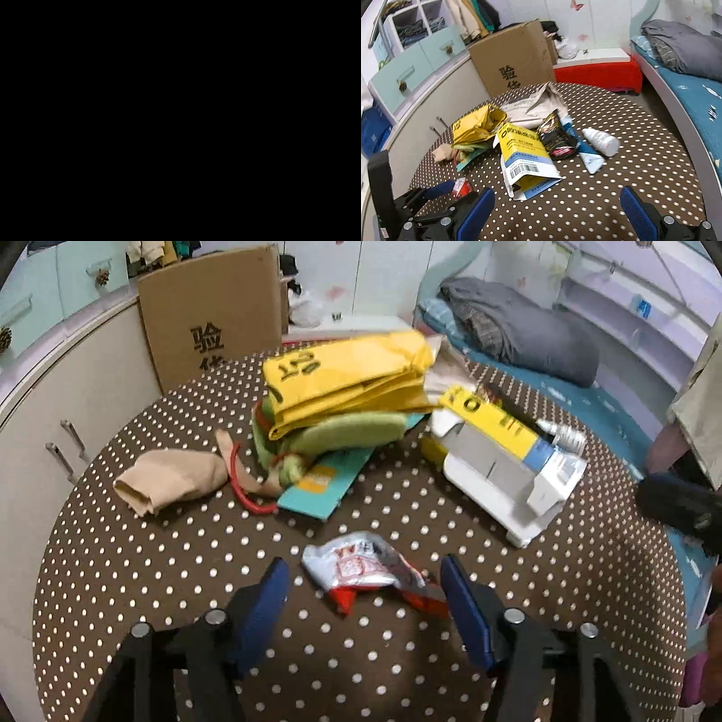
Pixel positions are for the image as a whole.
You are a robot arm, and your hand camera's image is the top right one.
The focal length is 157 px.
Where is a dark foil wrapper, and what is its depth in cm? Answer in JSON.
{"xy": [556, 137], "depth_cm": 21.9}
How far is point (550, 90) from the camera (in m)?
0.273
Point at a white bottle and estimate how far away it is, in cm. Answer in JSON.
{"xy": [601, 141], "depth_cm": 18.6}
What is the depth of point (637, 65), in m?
1.123
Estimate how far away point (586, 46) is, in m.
1.342
